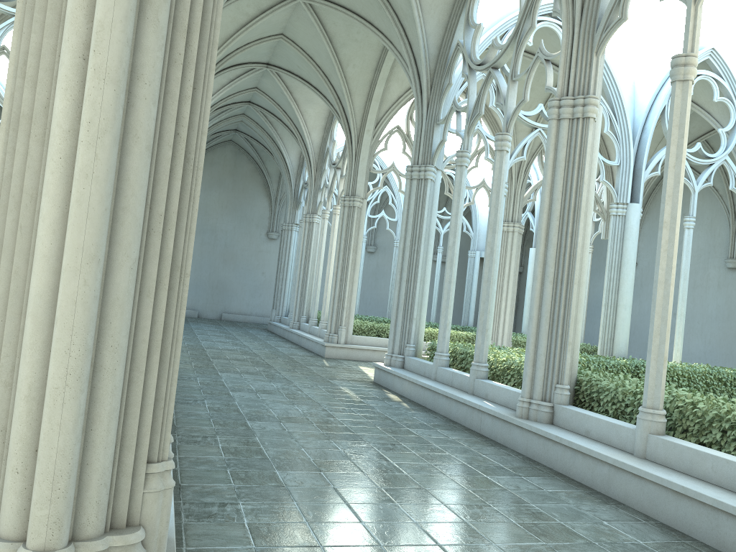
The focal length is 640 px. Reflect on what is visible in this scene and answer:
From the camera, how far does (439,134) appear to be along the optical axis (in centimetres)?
1167

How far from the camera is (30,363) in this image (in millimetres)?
2096

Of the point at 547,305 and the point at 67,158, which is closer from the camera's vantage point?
the point at 67,158

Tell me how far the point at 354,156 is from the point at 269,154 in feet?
32.0

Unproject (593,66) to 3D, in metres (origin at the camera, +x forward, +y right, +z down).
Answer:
(7.28, 2.57, -2.39)

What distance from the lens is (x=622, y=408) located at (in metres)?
6.67

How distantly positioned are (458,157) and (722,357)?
47.7 feet

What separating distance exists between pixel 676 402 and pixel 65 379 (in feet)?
18.1

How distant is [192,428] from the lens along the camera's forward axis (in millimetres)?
6529

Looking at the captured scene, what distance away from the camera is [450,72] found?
445 inches

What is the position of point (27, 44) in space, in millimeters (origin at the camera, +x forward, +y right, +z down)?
(2249, -1201, -818)

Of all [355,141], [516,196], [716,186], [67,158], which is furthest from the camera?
[716,186]

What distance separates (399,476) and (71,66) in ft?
14.4

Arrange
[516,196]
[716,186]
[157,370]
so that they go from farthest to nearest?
[716,186] → [516,196] → [157,370]

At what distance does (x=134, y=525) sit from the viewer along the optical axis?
2.31 m

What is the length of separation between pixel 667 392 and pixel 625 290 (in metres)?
7.18

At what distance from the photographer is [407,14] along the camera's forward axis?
11380 millimetres

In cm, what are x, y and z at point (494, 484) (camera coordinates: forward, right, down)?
(565, 112, 184)

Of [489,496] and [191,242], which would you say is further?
[489,496]

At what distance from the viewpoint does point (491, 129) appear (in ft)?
57.4

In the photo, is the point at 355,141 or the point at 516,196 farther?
the point at 516,196

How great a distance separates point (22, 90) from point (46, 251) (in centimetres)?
61

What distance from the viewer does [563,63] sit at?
294 inches
